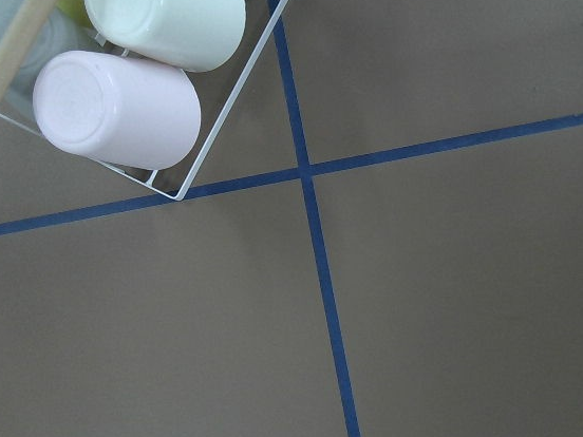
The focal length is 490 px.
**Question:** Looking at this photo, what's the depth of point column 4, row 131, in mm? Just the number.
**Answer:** 455

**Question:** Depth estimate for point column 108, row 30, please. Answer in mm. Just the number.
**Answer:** 291

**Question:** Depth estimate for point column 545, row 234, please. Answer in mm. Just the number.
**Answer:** 405

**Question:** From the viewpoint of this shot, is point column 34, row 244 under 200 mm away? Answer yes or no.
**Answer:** no

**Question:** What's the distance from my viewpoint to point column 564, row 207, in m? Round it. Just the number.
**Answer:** 0.41

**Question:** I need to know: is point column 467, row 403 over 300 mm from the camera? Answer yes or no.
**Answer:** yes

